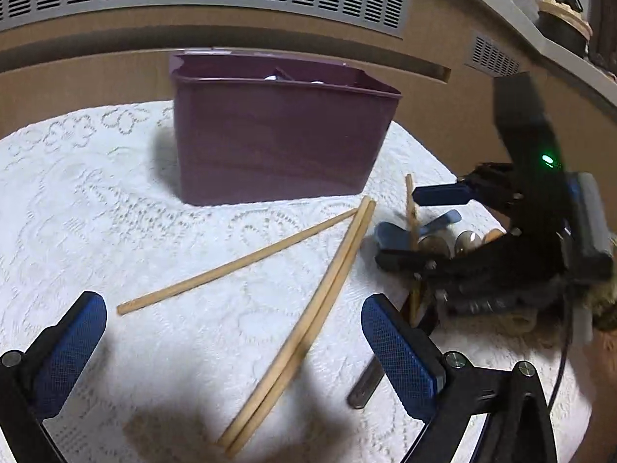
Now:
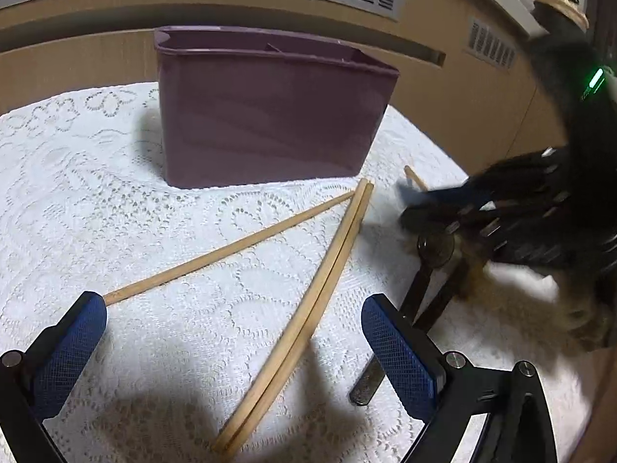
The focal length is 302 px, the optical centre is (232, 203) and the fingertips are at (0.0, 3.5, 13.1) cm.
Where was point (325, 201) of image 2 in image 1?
[329, 218]
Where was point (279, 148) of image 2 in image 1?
[286, 168]
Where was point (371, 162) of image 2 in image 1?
[375, 180]
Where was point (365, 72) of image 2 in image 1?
[368, 96]
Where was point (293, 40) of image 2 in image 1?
[300, 64]
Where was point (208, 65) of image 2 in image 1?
[219, 90]
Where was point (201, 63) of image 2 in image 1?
[212, 88]
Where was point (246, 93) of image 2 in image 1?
[255, 118]
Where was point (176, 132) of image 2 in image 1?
[189, 153]
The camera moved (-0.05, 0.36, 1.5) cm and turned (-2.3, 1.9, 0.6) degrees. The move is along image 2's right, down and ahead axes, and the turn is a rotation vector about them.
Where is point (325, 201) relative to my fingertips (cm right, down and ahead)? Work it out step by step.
Match in image 1: (329, 218)
Lens distortion: small
Without the rotation = (329, 218) rotated by (2.3, -1.9, -0.6) degrees = (318, 205)
Parallax in x = 318 - 325 = -7 px, too small to triangulate
Depth by eye ~ 23.1 cm
Right of the camera ~ 7.3 cm
Down from the camera ~ -0.2 cm
From the fingertips = (right, down, depth) - fingertips = (7.3, -0.2, 23.1) - (0.0, 3.5, 13.1) = (7.3, -3.7, 10.0) cm
Would the fingertips close on that exact spot? no
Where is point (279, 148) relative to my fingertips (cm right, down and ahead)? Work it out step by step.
Match in image 1: (286, 168)
Lens distortion: small
Without the rotation = (286, 168) rotated by (2.3, -1.9, -0.6) degrees = (276, 155)
Parallax in y = 155 - 148 = 7 px, too small to triangulate
Depth by eye ~ 21.8 cm
Right of the camera = (x - centre x) * depth / focal length = (279 - 232) * 21.8 / 302 = 3.4 cm
Down from the camera = (y - centre y) * depth / focal length = (148 - 203) * 21.8 / 302 = -4.0 cm
From the fingertips = (right, down, depth) - fingertips = (3.4, -4.0, 21.8) - (0.0, 3.5, 13.1) = (3.4, -7.5, 8.7) cm
Would the fingertips close on that exact spot? no
